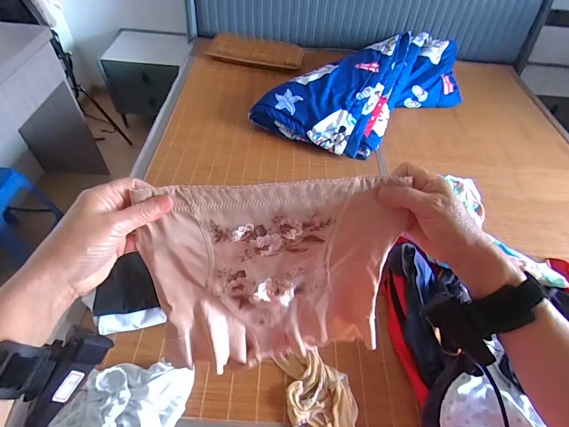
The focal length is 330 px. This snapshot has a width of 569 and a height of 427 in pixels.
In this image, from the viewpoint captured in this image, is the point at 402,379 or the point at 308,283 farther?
the point at 402,379

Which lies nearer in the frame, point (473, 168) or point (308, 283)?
point (308, 283)

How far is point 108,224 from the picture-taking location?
27.6 centimetres

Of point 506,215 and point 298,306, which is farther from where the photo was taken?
point 506,215

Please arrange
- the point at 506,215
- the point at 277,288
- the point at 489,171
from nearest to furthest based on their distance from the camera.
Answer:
1. the point at 277,288
2. the point at 506,215
3. the point at 489,171

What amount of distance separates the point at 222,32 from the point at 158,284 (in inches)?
72.79

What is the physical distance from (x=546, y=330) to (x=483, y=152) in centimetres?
137.8

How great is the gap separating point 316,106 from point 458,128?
2.567ft

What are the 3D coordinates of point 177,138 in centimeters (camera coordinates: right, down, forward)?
(-43.0, -30.5, 133.9)

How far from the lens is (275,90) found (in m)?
1.413

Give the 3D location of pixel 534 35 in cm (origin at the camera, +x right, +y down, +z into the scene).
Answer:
(155.6, -110.6, 205.9)

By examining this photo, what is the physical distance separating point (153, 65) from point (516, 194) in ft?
6.641

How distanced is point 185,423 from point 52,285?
0.615m

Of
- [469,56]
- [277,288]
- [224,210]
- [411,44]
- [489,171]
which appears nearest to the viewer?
[224,210]

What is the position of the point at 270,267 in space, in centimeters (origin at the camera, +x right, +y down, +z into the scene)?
(-1.7, 6.6, 40.1)

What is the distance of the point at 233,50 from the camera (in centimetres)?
179.0

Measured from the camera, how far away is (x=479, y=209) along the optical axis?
1.190m

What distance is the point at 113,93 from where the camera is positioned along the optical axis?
82.05 inches

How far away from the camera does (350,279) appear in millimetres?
440

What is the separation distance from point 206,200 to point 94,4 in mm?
2695

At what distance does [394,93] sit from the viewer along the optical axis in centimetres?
151.5

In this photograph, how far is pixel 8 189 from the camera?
134.7 centimetres

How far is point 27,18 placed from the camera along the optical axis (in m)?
1.564
